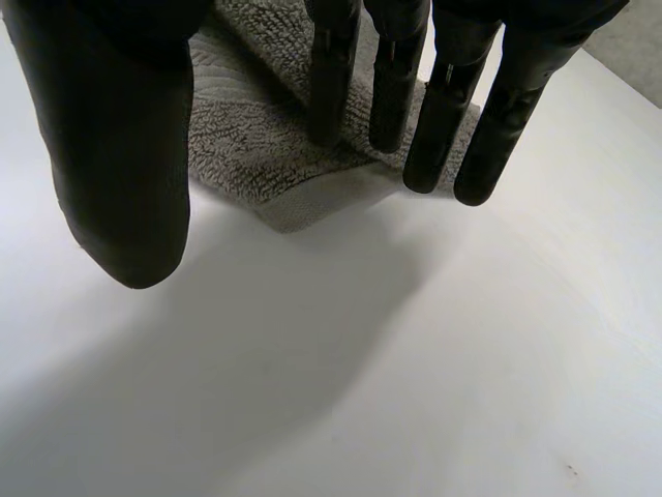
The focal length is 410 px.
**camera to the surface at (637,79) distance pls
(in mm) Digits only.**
599

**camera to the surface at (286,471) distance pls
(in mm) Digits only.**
133

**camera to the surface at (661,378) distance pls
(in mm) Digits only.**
227

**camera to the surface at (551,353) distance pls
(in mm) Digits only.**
204

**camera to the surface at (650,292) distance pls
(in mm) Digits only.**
274

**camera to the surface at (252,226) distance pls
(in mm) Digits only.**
177

